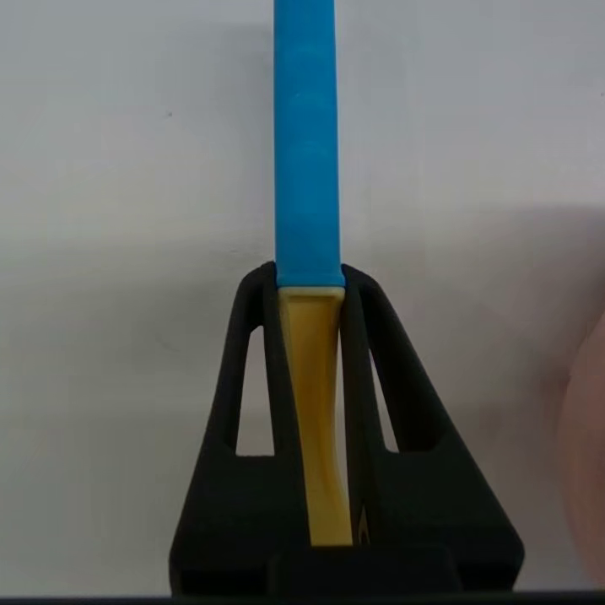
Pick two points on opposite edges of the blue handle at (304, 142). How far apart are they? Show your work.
Real size ≈ 1.3 cm
Opposite edges: (274, 143), (336, 141)
Size in the image = √((336 − 274)² + (143 − 141)²) = 62 px
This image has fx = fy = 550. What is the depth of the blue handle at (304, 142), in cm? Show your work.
Distance = focal length × real size ÷ size in the image = 550 × 1.3 ÷ 62 = 11.5 cm
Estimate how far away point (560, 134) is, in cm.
16.6
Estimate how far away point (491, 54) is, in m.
0.16
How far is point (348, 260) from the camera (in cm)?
16.4
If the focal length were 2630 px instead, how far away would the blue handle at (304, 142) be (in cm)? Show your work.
Distance = focal length × real size ÷ size in the image = 2630 × 1.3 ÷ 62 = 55.1 cm
